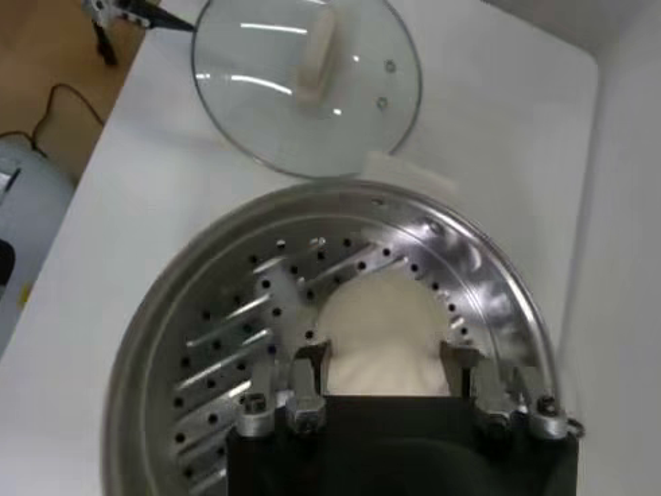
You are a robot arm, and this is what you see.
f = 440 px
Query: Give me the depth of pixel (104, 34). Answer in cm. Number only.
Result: 122.2
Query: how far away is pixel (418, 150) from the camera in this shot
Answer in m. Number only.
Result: 0.556
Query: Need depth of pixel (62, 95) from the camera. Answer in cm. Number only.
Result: 120.4
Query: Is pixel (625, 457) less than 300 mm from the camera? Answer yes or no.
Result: no
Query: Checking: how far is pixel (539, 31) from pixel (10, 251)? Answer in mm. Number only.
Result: 1030
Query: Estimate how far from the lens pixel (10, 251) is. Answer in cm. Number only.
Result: 91.1
